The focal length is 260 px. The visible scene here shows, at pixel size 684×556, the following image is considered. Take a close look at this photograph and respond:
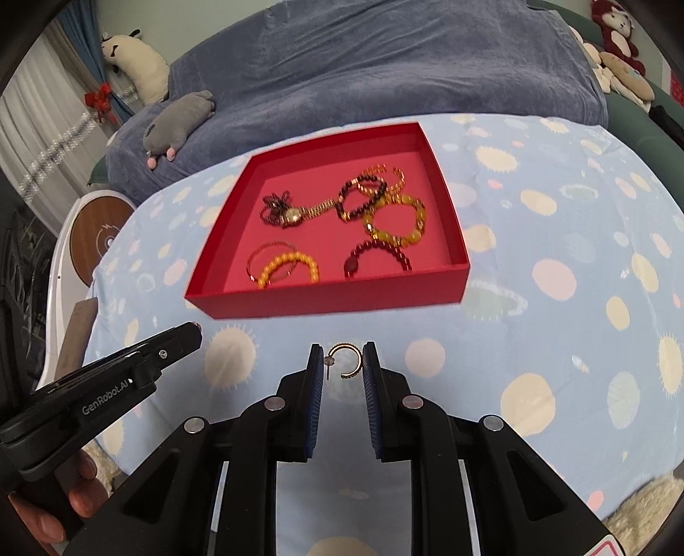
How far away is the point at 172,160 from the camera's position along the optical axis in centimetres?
87.4

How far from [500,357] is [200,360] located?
0.886ft

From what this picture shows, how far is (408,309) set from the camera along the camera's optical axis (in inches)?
8.21

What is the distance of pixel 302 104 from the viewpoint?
743 mm

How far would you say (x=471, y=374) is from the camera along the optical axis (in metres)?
0.167

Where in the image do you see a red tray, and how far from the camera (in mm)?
(324, 305), 211 mm

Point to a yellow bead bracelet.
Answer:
[295,257]

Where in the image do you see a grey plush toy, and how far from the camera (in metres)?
[179, 115], 0.850 metres

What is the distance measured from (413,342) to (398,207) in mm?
152

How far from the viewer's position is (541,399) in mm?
139

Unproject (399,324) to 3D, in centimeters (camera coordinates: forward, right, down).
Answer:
(20.3, 4.4, 2.8)

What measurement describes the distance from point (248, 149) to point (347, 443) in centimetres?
97.2

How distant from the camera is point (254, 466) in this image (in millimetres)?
52

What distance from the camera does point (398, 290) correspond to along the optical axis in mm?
186

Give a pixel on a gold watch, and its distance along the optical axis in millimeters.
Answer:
(295, 216), 291 millimeters

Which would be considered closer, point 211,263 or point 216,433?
point 216,433

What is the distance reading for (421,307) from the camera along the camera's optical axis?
0.206 m

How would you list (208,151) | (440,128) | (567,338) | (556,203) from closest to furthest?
(567,338) → (556,203) → (440,128) → (208,151)

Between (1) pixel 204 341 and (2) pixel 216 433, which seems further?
(1) pixel 204 341

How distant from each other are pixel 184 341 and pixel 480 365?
20.1 centimetres

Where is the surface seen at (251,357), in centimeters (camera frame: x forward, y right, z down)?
(22.2, -8.2, 6.2)
